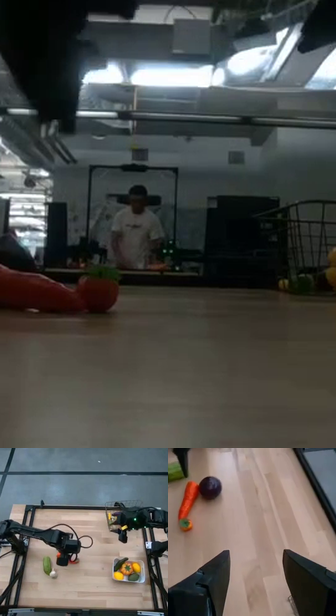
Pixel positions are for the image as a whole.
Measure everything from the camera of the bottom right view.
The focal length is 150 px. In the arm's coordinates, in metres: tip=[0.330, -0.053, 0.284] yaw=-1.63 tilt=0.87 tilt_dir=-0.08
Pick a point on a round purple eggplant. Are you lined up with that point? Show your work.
Round purple eggplant: at (210, 487)
Going straight down, the gripper lands at: (241, 598)
Error right in the picture ≈ -0.093 m
Error up in the picture ≈ 0.293 m
Picture right, in the arm's axes = (cos(yaw), sin(yaw)) = (cos(-1.63), sin(-1.63)) = (-0.059, -0.998)
Picture up, in the arm's axes = (-sin(yaw), cos(yaw)) = (0.998, -0.059)
Move = error right × picture right + error up × picture up = -0.093 × (-0.059, -0.998) + 0.293 × (0.998, -0.059) = (0.298, 0.076) m
New position = tip + move = (0.330, -0.053) + (0.298, 0.076) = (0.628, 0.023) m
Length of the move = √(0.298² + 0.076²) = 0.308 m
Lined up (within 0.02 m)? 0.308 ≥ 0.02, so no
